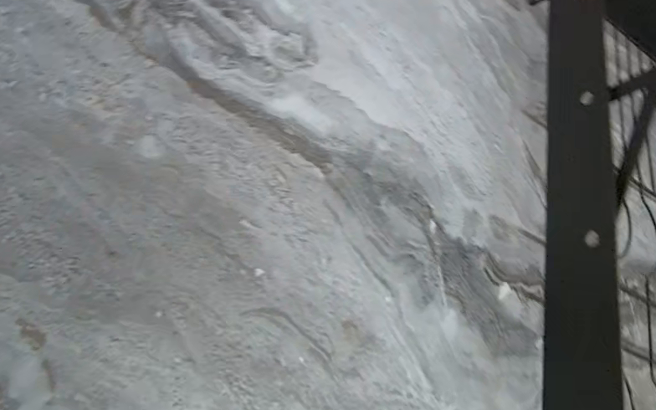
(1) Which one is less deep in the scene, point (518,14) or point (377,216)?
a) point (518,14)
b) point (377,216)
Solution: b
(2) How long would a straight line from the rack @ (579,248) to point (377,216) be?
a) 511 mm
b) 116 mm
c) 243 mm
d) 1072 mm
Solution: b
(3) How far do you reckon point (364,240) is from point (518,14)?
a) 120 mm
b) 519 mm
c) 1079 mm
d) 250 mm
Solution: d
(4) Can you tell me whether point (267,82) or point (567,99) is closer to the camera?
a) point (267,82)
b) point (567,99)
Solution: a
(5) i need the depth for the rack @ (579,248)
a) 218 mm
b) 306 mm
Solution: b
